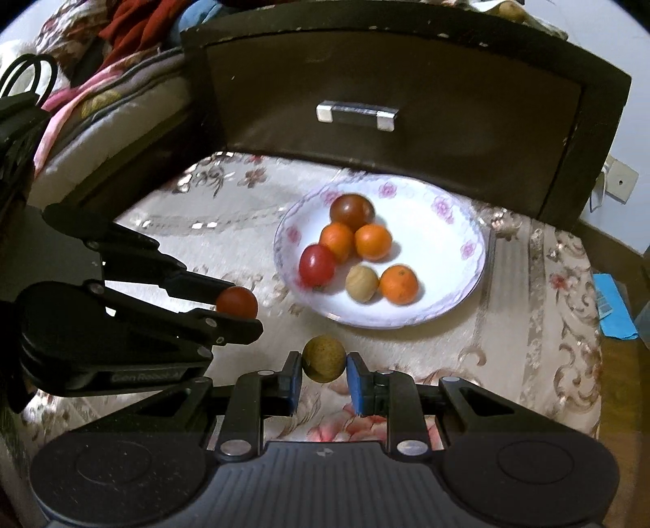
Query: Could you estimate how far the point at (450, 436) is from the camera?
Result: 6.9 centimeters
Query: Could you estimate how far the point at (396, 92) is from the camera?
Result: 25.8 centimeters
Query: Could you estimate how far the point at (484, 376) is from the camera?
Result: 19.3 centimeters
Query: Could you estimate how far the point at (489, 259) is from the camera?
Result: 25.7 centimeters
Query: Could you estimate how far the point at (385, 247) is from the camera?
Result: 24.8 centimeters
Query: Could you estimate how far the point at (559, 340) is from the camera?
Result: 19.5 centimeters
